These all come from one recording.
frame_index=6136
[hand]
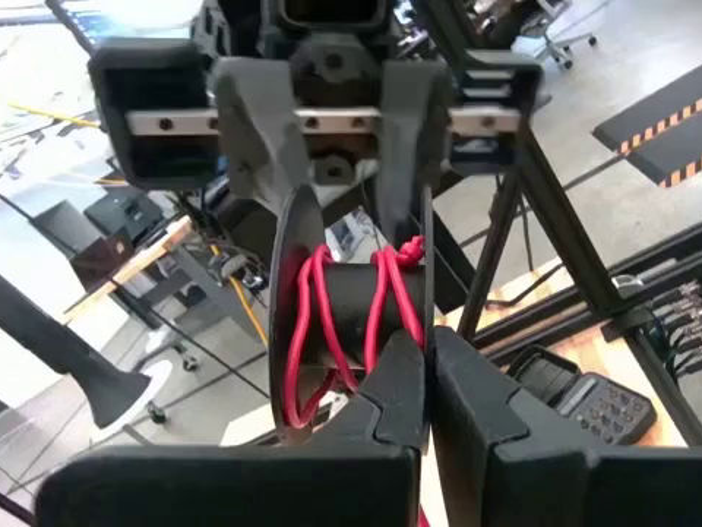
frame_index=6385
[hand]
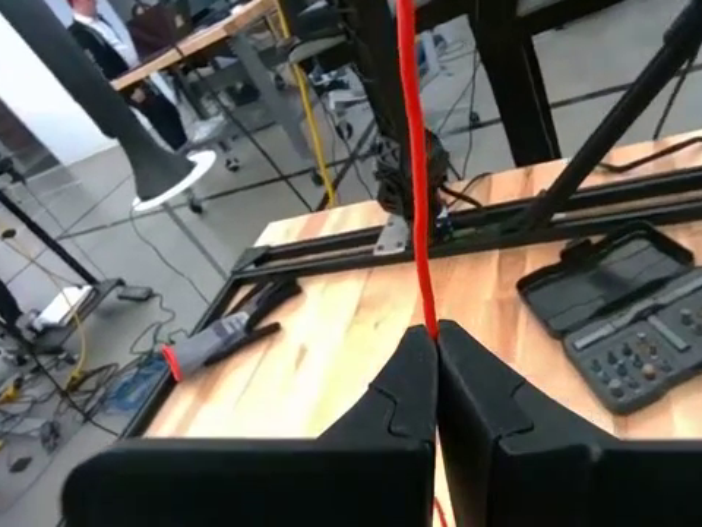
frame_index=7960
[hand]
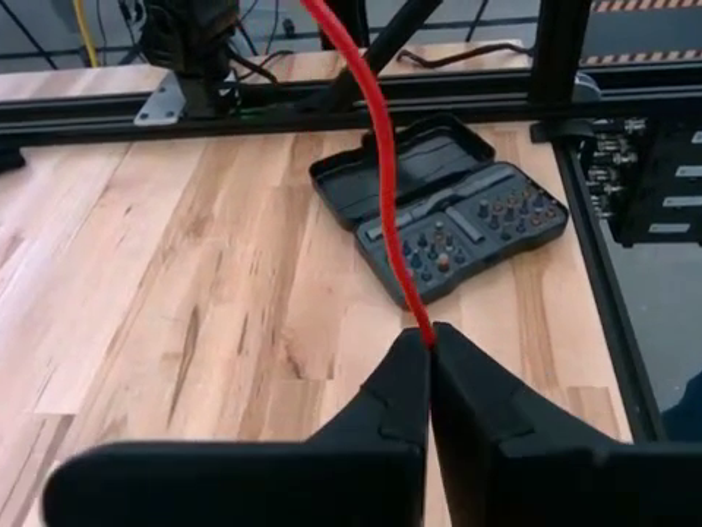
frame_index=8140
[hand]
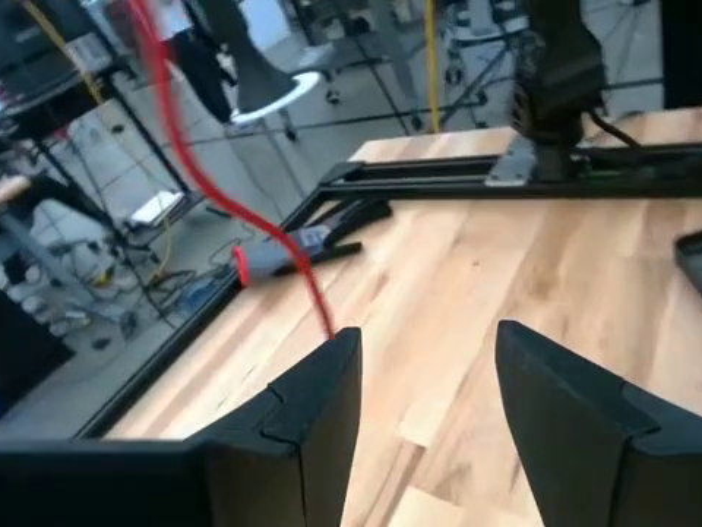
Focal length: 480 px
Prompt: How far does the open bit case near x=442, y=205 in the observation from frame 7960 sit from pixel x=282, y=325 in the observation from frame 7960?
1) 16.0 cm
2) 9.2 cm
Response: 1

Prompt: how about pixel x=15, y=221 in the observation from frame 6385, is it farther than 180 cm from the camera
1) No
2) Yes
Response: 2

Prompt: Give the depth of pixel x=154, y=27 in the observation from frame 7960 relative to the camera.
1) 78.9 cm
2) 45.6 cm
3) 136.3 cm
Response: 2

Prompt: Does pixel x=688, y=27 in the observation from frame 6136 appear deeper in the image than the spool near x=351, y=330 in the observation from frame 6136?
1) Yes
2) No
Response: 1

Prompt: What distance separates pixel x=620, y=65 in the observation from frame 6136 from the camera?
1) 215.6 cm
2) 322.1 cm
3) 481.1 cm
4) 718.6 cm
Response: 2

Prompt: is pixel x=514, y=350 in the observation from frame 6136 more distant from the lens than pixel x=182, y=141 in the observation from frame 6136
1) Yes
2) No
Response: 1

